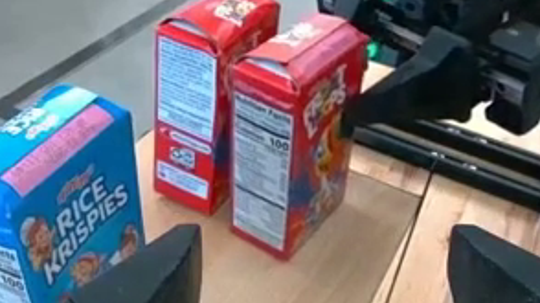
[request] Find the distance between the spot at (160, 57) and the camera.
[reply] 32.1 centimeters
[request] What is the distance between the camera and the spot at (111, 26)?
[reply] 262.4 centimeters
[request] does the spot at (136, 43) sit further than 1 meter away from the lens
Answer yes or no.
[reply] yes
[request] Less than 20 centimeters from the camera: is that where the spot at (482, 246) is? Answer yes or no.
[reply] yes
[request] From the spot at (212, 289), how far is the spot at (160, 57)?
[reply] 13.1 centimeters
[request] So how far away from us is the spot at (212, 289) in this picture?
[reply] 33.5 centimeters
